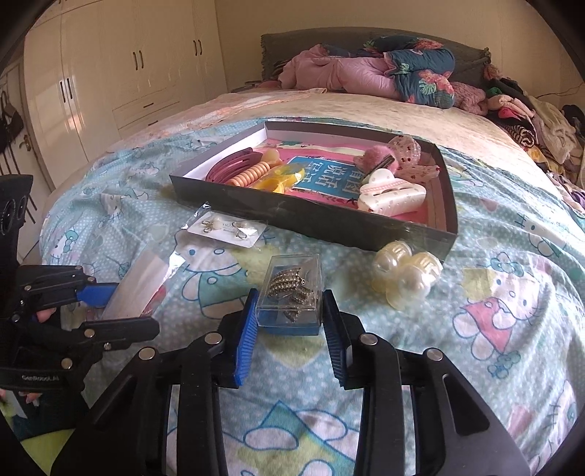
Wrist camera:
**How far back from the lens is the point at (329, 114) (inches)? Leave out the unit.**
21.1

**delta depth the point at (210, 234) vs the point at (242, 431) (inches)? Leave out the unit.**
3.7

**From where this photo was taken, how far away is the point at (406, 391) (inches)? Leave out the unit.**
3.5

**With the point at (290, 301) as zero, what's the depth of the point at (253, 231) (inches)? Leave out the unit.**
3.0

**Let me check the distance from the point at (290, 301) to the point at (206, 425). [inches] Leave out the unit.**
2.9

